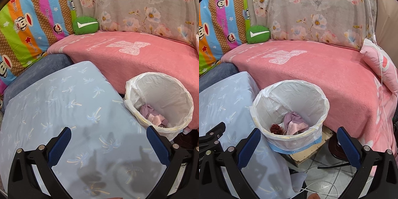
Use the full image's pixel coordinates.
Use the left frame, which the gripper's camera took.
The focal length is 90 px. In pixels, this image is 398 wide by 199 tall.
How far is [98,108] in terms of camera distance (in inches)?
10.84

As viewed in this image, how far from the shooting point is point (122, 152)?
0.181 metres

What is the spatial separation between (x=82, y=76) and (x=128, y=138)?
0.317 meters

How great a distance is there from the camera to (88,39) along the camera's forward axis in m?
0.723

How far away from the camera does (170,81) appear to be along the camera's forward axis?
11.63 inches

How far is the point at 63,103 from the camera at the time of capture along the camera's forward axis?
314 mm

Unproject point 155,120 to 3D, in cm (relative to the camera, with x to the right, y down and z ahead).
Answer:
(22.0, 8.5, 31.8)

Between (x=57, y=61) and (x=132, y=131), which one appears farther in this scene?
(x=57, y=61)

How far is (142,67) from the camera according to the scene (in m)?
0.364

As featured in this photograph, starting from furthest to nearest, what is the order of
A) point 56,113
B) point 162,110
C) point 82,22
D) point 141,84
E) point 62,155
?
point 82,22 → point 162,110 → point 141,84 → point 56,113 → point 62,155

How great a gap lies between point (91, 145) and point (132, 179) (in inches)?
4.90

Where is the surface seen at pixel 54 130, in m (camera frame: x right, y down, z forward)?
(-0.138, 0.090, 0.249)

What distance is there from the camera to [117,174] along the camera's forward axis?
149 millimetres

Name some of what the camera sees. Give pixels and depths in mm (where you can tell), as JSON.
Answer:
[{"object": "white-lined bin", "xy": [160, 101], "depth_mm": 382}, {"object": "light blue palm-print cover", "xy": [61, 107], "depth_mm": 303}, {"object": "pink blanket", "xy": [145, 61], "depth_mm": 348}, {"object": "striped monkey-print quilt", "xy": [15, 38]}, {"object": "dark blue cushion", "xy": [35, 72], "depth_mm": 638}, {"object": "green cushion", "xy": [85, 25], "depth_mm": 936}]

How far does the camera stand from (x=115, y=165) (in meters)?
0.164

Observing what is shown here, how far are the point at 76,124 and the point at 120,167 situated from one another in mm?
160

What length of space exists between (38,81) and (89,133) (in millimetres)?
458

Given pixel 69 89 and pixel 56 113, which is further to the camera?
pixel 69 89
